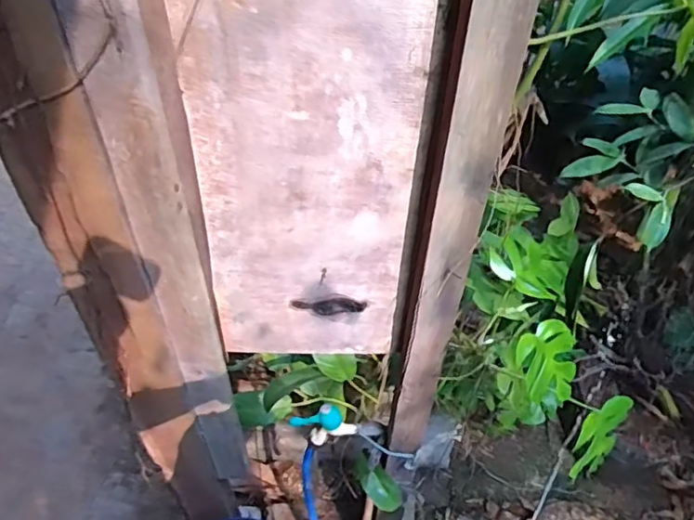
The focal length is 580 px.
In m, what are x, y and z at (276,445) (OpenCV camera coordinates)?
(-0.177, 0.464, 1.458)

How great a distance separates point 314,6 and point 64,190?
312mm

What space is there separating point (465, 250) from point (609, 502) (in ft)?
3.851

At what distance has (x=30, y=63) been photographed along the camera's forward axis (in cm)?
49.5

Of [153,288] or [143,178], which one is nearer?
[143,178]

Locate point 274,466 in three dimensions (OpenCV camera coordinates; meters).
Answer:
(-0.187, 0.532, 1.500)

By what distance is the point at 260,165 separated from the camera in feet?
2.100

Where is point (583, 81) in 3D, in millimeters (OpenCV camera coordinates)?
(861, -650, 2114)

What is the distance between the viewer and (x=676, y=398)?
1.412 m

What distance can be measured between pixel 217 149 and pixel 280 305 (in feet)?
0.850

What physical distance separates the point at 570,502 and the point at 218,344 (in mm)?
1131

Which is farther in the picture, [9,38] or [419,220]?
[419,220]

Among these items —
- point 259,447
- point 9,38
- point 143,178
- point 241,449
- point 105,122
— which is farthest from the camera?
point 259,447

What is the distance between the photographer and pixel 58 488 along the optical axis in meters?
1.463

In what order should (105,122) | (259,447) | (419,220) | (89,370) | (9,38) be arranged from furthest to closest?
(89,370)
(259,447)
(419,220)
(105,122)
(9,38)

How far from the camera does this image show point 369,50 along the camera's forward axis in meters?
0.549

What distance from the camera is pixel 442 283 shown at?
70.8cm

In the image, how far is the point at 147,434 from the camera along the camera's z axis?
95.7 centimetres

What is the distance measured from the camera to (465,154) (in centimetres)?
58.9

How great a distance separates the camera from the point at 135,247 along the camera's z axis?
0.667 metres

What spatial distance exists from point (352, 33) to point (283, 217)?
0.772ft

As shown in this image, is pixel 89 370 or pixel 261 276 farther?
pixel 89 370

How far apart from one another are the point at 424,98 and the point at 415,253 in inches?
8.67
